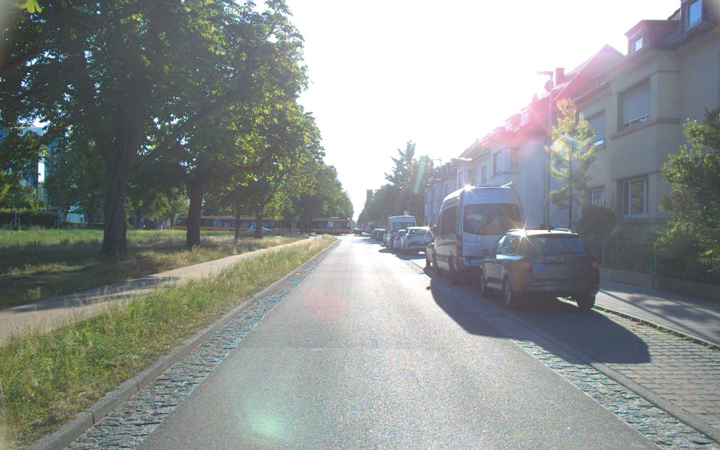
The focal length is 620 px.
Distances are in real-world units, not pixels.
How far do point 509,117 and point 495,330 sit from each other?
37580mm

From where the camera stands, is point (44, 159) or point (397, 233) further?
point (397, 233)

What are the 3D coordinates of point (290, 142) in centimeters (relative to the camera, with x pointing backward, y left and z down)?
(-2862, 322, -364)

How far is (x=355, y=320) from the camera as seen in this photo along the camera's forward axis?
10.00m

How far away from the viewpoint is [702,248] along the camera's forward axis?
13.3m

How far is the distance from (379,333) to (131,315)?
3.52 m

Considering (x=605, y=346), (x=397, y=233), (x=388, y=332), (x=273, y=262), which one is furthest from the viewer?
(x=397, y=233)

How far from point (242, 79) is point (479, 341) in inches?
626

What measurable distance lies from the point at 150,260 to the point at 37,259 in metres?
3.29

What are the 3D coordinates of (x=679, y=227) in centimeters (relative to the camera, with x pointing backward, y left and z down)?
(-1414, -733, 5)

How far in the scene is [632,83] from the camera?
2147 centimetres

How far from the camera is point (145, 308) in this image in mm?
9730

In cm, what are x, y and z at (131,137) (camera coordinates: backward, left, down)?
(-2017, 741, -271)

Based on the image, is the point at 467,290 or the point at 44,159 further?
the point at 44,159

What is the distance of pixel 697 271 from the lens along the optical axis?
1332 centimetres

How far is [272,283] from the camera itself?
15.9 m

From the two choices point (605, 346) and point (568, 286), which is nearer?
point (605, 346)

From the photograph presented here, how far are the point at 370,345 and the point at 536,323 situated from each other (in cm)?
351

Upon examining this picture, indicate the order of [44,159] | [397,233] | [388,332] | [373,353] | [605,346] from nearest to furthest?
[373,353], [605,346], [388,332], [44,159], [397,233]

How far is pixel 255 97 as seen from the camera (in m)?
21.4

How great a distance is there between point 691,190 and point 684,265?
1689 millimetres

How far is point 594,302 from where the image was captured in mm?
11806

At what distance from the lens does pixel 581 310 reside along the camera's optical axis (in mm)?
11519
